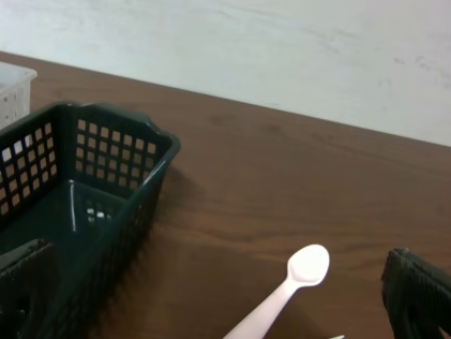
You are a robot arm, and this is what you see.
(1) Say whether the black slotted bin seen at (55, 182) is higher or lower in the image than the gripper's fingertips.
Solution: The black slotted bin seen at (55, 182) is higher in the image.
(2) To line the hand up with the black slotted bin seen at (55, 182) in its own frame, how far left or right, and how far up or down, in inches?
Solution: Go 6.4 in to the left and 4.1 in down.
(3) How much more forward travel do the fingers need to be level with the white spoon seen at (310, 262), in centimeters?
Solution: About 17.6 cm along the axis.
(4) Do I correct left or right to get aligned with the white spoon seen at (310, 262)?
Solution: Confirmed: right.
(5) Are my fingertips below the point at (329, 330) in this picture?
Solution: No.
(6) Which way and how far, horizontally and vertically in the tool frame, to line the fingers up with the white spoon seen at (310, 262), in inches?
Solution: The alignment correction needed for the white spoon seen at (310, 262) in the tool frame is 3.3 in to the right and 6.3 in down.
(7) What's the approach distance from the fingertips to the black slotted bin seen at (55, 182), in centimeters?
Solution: Estimated 22.2 cm.
